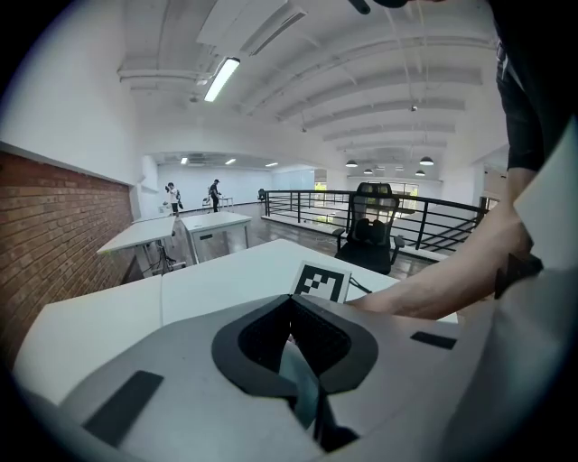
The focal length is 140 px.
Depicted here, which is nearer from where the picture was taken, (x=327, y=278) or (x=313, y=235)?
(x=327, y=278)

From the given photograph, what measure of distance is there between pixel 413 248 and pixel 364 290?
2.79 metres

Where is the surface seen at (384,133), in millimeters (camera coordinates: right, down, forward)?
(3623, -3611, 3866)

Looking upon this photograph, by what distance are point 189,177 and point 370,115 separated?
6.83 m

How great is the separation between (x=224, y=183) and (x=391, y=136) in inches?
266.41

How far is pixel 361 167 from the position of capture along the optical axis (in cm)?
532.4

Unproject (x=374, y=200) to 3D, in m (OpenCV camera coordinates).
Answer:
(0.911, -0.309, 1.281)

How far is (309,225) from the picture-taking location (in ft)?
11.60

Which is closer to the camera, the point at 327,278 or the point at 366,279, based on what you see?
the point at 327,278

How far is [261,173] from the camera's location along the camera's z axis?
539.3 cm

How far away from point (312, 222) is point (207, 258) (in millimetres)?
2700

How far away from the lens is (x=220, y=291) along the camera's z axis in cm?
36.2

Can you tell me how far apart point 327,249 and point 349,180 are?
432.9cm

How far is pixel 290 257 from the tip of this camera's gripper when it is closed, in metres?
0.47

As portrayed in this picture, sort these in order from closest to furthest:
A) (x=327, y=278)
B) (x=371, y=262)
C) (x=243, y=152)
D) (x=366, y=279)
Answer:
1. (x=327, y=278)
2. (x=366, y=279)
3. (x=371, y=262)
4. (x=243, y=152)

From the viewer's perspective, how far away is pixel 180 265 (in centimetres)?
164.6

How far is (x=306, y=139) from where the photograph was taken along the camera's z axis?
4.77 m

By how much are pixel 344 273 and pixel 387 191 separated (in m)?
1.43

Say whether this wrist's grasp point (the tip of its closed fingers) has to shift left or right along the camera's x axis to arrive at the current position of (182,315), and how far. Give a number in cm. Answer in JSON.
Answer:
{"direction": "left", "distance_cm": 26.3}

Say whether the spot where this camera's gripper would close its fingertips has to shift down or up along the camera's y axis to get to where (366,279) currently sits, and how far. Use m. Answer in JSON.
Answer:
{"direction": "down", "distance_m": 0.111}

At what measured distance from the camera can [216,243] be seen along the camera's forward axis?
8.528ft

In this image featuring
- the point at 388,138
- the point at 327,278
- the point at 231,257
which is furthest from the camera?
the point at 388,138

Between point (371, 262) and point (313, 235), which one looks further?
point (313, 235)

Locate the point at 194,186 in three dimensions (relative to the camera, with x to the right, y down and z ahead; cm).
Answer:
(-369.2, -175.0, 471.7)

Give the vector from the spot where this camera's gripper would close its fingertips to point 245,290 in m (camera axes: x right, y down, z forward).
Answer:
(-0.132, 0.124, 0.266)

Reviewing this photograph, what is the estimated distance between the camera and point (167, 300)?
0.28 meters

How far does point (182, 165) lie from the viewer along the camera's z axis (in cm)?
430.8
